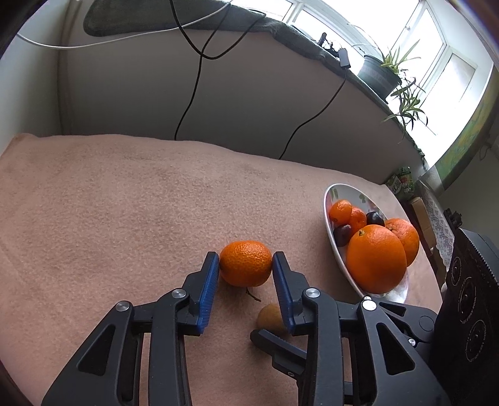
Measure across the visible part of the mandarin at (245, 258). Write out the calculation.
Physical span ≈ 3.2 cm
Endpoints: (245, 240), (245, 288)
Span in pixels = 288 − 240 = 48 px
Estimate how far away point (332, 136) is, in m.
0.45
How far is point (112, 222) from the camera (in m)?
0.12
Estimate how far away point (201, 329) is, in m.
0.07
